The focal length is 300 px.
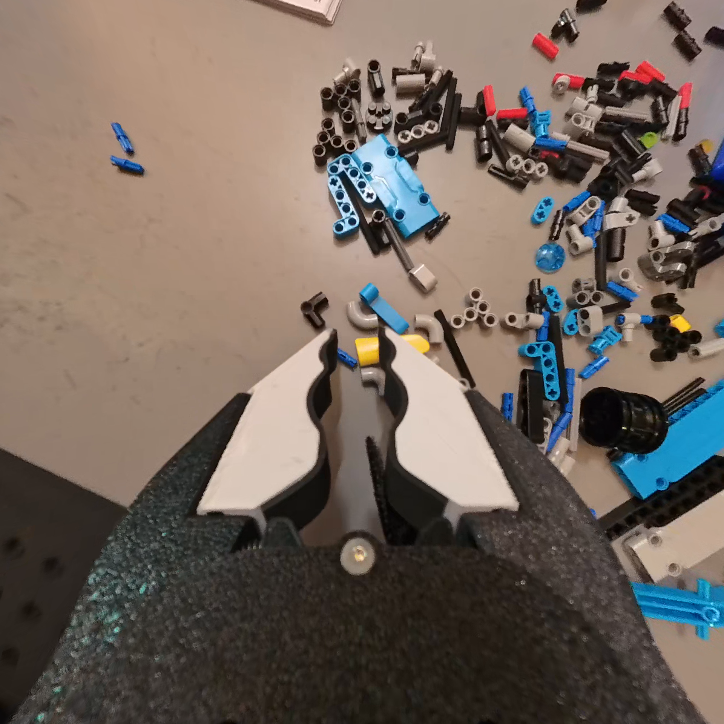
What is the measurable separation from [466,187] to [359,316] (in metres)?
0.098

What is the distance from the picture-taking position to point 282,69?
0.178 metres

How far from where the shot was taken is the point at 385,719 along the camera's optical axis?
36 millimetres

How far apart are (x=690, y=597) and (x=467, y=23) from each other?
0.331m

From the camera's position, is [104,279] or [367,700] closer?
[367,700]

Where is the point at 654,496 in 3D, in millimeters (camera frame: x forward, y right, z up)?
(160, 154, -71)

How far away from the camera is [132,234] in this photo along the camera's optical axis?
0.175 meters

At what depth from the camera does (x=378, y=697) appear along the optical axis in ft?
0.124

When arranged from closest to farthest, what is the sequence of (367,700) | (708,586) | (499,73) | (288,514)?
(367,700) → (288,514) → (708,586) → (499,73)

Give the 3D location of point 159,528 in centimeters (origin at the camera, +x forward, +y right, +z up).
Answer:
(5.9, -3.9, -3.2)

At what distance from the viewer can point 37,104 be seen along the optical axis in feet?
0.585

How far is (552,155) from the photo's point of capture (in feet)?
0.556

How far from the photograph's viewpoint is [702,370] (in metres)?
0.169

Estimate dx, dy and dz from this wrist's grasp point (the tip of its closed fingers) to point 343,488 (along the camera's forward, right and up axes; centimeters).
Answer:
(1.6, -1.0, -8.5)

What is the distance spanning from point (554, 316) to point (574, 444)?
0.070m

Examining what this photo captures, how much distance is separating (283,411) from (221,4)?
0.251 meters

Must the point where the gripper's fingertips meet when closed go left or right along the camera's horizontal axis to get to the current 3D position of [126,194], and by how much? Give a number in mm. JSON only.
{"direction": "left", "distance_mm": 135}

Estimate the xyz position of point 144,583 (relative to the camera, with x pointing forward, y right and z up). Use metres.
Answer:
(0.052, -0.037, -0.038)

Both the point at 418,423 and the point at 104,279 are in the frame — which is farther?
the point at 104,279

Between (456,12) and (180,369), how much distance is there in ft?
0.861

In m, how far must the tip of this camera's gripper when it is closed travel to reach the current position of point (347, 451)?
0.068

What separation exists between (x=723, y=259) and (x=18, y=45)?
42.6 centimetres

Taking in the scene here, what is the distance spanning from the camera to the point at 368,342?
16.5 cm

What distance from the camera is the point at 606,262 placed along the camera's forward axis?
17.1cm

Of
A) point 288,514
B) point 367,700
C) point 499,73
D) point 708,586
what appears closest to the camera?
point 367,700

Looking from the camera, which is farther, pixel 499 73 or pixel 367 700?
pixel 499 73

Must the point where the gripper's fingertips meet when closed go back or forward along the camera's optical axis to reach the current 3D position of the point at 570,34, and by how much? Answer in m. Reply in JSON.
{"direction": "forward", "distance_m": 0.021}
